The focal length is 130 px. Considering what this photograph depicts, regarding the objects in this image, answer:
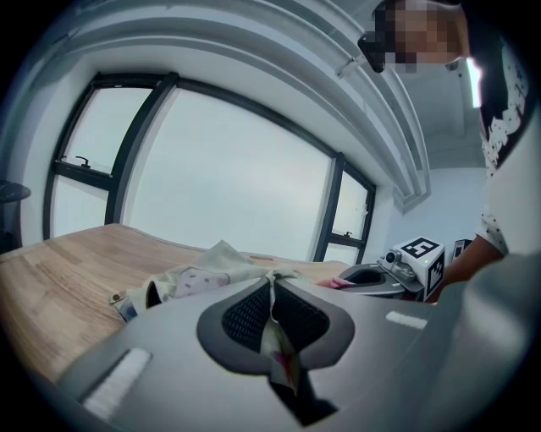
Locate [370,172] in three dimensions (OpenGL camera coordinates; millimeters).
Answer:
(1168, 514, -1234)

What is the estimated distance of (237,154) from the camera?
84.2cm

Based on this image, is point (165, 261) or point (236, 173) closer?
point (165, 261)

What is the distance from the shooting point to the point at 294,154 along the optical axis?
3.347 feet

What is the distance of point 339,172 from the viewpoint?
44.91 inches

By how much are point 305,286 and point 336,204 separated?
123.3 cm

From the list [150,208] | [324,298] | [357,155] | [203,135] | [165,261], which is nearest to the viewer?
[324,298]

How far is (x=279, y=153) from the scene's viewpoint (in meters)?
0.968

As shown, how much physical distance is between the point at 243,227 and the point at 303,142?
2.997 ft

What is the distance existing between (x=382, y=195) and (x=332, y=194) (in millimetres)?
941

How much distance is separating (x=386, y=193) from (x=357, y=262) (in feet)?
3.281

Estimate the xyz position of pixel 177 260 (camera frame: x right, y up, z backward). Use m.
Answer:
(-0.288, -0.140, -0.334)

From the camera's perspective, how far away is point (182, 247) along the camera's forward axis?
1.447ft

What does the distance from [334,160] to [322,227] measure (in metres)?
0.703

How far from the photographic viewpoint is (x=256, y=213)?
0.938 m

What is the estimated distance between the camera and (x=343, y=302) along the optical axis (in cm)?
6.2

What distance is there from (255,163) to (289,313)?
0.946m

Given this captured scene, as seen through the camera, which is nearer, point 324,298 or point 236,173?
point 324,298

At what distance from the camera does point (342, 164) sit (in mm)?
1150

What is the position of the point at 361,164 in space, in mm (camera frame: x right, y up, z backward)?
(990, 559, -1160)

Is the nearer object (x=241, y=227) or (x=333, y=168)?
(x=241, y=227)

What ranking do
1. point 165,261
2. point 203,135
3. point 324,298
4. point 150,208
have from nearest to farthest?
point 324,298
point 165,261
point 150,208
point 203,135

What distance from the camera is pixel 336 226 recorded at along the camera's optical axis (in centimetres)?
123.9
